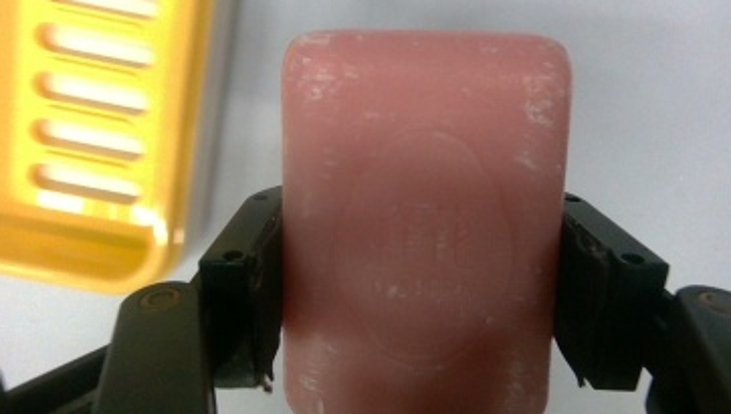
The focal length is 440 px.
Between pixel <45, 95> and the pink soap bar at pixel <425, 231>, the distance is 6.5 inches.
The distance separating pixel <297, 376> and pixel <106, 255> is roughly 4.7 inches.
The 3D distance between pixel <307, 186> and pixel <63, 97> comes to 5.7 inches.
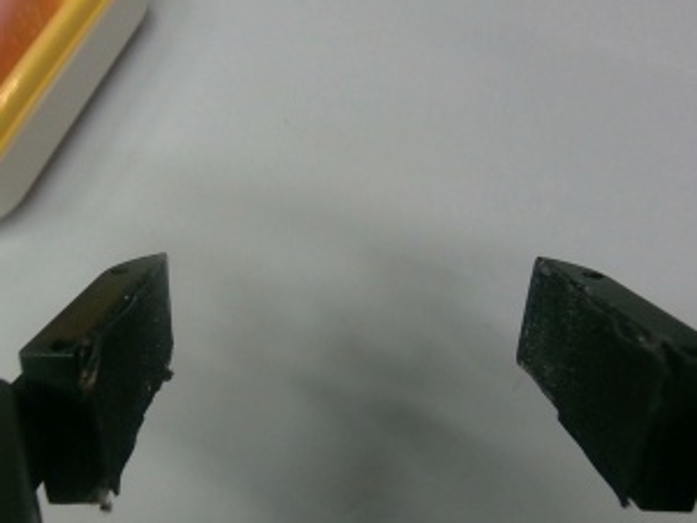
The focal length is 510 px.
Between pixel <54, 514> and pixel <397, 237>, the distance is 5.4 inches.
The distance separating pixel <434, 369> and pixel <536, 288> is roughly 2.8 inches.
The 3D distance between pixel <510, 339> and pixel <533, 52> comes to 4.9 inches.
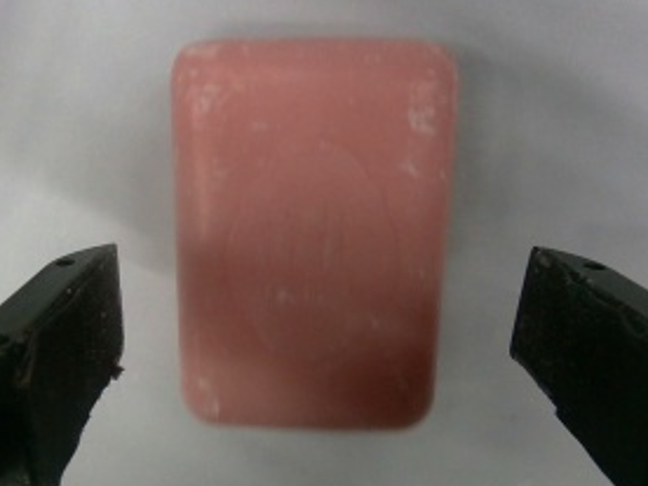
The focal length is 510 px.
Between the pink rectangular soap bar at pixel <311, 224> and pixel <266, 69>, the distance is 1.1 inches.
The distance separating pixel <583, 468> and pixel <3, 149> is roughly 6.7 inches.
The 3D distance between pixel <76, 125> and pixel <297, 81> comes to 2.3 inches.
